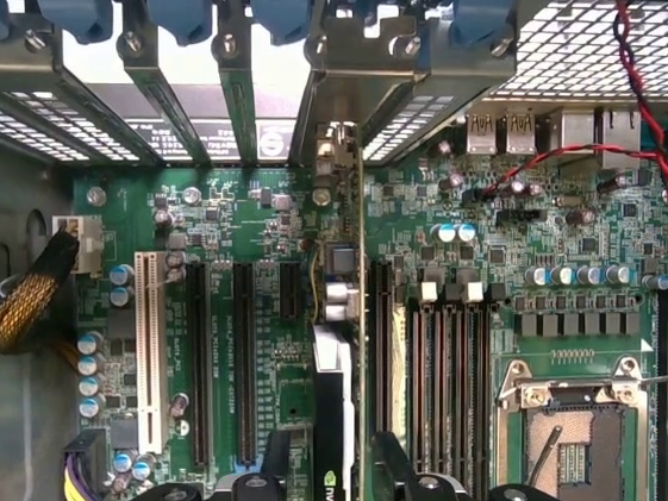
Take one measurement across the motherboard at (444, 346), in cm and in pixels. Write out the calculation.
Real size ≈ 27.6 cm
Edges: (78, 349), (665, 345)
Apparent size = √((665 − 78)² + (349 − 345)²) = 587 px
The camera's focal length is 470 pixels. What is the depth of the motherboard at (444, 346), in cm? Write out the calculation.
Distance from the camera = focal length × real size / apparent size = 470 × 27.6 / 587 = 22.1 cm
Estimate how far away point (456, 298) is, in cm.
20.2
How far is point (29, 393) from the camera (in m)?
0.180
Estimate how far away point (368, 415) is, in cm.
22.0
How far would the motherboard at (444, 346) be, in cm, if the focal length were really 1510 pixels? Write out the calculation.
Distance from the camera = focal length × real size / apparent size = 1510 × 27.6 / 587 = 71.0 cm
